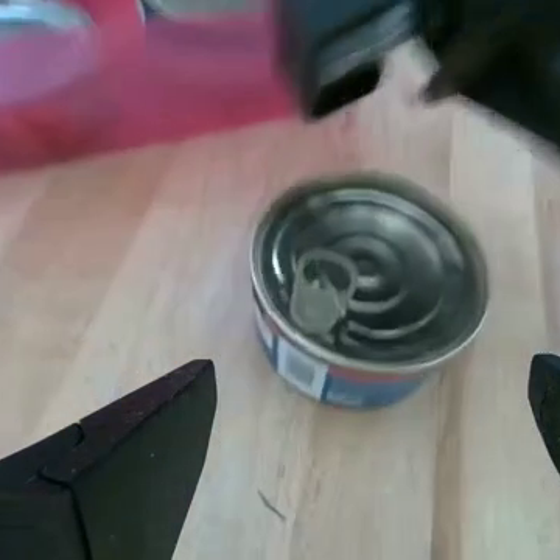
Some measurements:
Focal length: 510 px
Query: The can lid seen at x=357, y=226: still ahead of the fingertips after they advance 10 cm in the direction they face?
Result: No.
